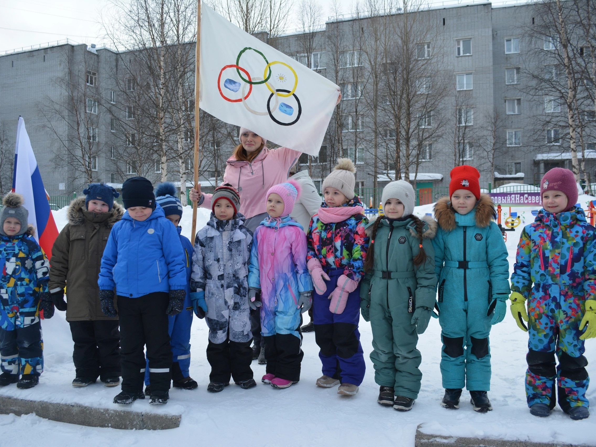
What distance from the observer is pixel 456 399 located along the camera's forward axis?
3.21 m

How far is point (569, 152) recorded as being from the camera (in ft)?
99.4

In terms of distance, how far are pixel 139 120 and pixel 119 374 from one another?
17.3 meters

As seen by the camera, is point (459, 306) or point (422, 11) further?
point (422, 11)

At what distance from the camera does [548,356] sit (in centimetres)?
309

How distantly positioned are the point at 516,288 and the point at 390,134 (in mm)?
22964

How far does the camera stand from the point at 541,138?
29.4m

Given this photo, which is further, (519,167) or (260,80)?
(519,167)

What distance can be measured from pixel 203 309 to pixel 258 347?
119 centimetres

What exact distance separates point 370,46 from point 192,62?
31.1 feet

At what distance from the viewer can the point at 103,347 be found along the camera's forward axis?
149 inches

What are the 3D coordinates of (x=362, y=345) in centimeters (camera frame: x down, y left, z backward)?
(132, -69, -482)

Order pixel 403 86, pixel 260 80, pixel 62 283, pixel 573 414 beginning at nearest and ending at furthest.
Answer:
pixel 573 414
pixel 62 283
pixel 260 80
pixel 403 86

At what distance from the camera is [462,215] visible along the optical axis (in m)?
3.30

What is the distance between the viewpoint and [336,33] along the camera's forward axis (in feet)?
84.5

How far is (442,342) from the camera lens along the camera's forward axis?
130 inches

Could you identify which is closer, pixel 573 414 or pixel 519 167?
pixel 573 414

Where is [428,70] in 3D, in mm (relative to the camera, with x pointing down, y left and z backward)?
(-8723, -7437, -25312)

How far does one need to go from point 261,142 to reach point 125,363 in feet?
7.56

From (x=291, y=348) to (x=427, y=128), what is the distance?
25103 mm

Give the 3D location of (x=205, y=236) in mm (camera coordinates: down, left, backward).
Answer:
(104, 752, -3611)

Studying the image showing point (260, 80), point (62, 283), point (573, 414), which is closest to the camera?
point (573, 414)

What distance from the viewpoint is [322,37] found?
91.2 ft
